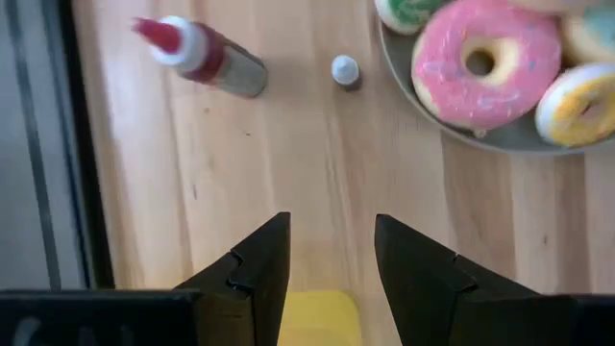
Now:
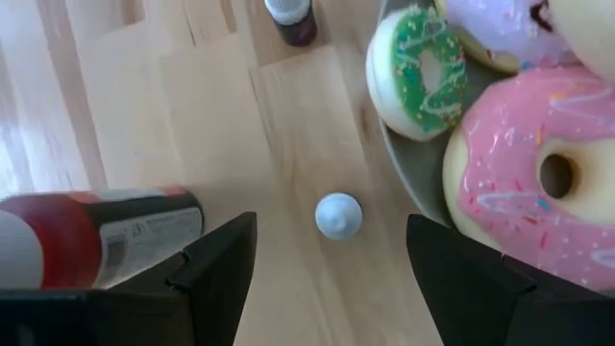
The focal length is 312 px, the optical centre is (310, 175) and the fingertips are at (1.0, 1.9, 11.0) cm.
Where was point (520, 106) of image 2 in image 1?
[456, 16]
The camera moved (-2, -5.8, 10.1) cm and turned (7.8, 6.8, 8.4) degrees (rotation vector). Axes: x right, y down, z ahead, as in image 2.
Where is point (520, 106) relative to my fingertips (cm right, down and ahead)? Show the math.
Same point in image 1: (456, 16)
Lens distortion: small
Corrected for the turn = (456, 16) rotated by (-7.8, -6.8, -8.4) degrees = (387, 57)
Disparity in x = 387 - 520 = -133 px
Pixels from centre = 387 - 310 = 77 px
Depth = (focal length * move right - pixels from centre * move ahead) / disparity = (312 * (-2) - 77 * 10.1) / (-133) = (-624 - 777.7) / (-133) = -1401.7 / (-133) = 10.5 cm
Right of the camera: about 7.2 cm
Down from the camera: about -2.4 cm
From the fingertips = (right, down, depth) - fingertips = (7.2, -2.4, 10.5) - (1.0, 1.9, 11.0) = (6.2, -4.3, -0.5) cm
If I closed now, would that point be between the fingertips? no
